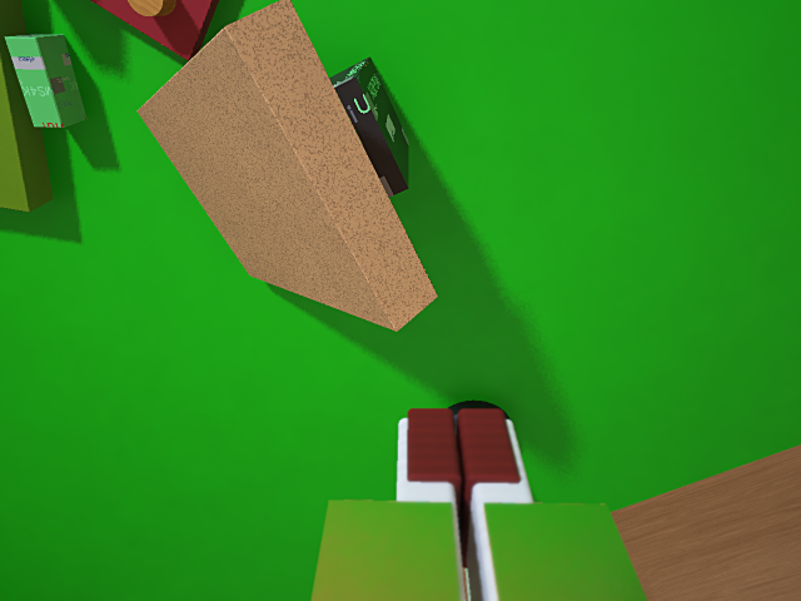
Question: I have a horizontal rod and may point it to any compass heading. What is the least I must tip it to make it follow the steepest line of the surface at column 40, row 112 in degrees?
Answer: 0°

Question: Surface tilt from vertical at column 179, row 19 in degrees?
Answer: 90°

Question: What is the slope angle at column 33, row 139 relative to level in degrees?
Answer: 90°

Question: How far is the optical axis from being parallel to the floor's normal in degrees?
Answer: 30°

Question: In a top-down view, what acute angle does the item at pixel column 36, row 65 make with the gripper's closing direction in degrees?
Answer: 90°

